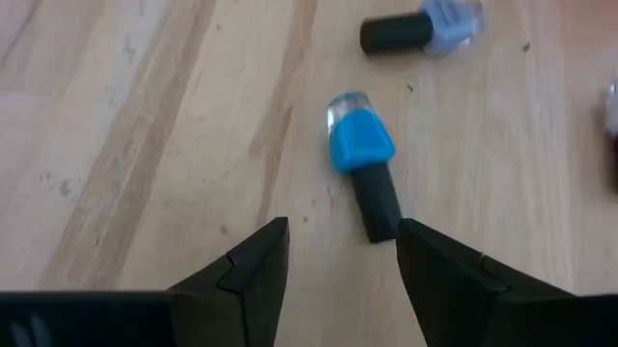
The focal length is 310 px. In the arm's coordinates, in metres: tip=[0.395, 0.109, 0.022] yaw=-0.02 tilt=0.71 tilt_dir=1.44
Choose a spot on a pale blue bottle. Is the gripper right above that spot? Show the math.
Pale blue bottle: at (424, 28)
Spot straight below the gripper: (331, 236)
Error right in the picture ≈ 0.042 m
Error up in the picture ≈ 0.095 m
Picture right, in the arm's axes = (cos(yaw), sin(yaw)) = (cos(-0.02), sin(-0.02)) = (1.000, -0.020)
Picture up, in the arm's axes = (-sin(yaw), cos(yaw)) = (0.020, 1.000)
Move = error right × picture right + error up × picture up = 0.042 × (1.000, -0.020) + 0.095 × (0.020, 1.000) = (0.044, 0.094) m
New position = tip + move = (0.395, 0.109) + (0.044, 0.094) = (0.439, 0.203) m
Length of the move = √(0.044² + 0.094²) = 0.104 m
Lined up (within 0.02 m)? 0.104 ≥ 0.02, so no
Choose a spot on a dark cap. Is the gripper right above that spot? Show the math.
Dark cap: at (376, 208)
Spot straight below the gripper: (331, 236)
Error right in the picture ≈ 0.016 m
Error up in the picture ≈ 0.009 m
Picture right, in the arm's axes = (cos(yaw), sin(yaw)) = (cos(-0.02), sin(-0.02)) = (1.000, -0.020)
Picture up, in the arm's axes = (-sin(yaw), cos(yaw)) = (0.020, 1.000)
Move = error right × picture right + error up × picture up = 0.016 × (1.000, -0.020) + 0.009 × (0.020, 1.000) = (0.016, 0.009) m
New position = tip + move = (0.395, 0.109) + (0.016, 0.009) = (0.411, 0.118) m
Length of the move = √(0.016² + 0.009²) = 0.018 m
Lined up (within 0.02 m)? 0.018 < 0.02, so yes
